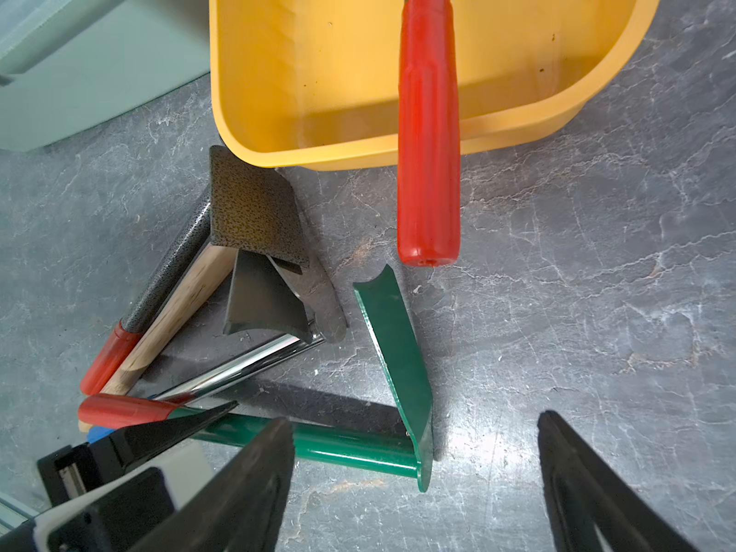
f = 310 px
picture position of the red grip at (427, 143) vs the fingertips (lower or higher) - Higher.
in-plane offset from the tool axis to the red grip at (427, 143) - Right by 5 millimetres, up by 74 millimetres.
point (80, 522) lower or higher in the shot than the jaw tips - Lower.
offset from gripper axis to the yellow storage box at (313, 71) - Left by 85 millimetres, up by 108 millimetres.
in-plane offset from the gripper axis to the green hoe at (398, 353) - Left by 11 millimetres, down by 50 millimetres.
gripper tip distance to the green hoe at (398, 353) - 108 millimetres.
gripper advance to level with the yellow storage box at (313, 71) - 234 millimetres.
